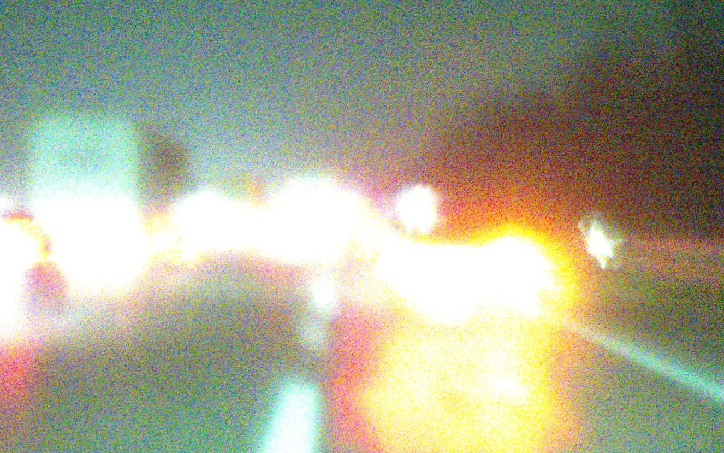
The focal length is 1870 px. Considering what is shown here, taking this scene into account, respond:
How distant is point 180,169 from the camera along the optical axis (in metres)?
24.0

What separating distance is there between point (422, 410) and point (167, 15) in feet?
19.6

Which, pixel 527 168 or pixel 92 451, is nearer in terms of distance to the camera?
pixel 92 451

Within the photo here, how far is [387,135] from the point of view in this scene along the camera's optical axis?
78.5 ft

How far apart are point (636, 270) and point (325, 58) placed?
483 cm

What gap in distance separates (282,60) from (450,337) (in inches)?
165

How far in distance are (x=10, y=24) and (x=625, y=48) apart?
778 cm

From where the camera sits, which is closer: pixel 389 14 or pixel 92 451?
pixel 92 451

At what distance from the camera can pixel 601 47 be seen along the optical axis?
78.1 ft

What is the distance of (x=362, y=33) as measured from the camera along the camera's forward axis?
2381 centimetres

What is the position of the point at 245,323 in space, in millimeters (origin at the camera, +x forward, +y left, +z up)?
(23975, 1492, -1228)

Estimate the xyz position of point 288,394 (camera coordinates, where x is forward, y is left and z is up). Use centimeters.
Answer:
(1652, 65, -147)

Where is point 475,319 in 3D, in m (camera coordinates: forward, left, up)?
(24.52, -1.49, -1.21)

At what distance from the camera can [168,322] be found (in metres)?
24.0

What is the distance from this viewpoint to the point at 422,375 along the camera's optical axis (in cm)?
2409

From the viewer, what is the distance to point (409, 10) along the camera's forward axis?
23.8m

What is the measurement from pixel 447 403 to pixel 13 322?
564 cm

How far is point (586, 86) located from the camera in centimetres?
2384

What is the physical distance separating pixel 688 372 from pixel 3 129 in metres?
9.55

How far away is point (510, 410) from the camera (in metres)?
24.1

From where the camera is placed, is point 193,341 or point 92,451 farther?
point 193,341
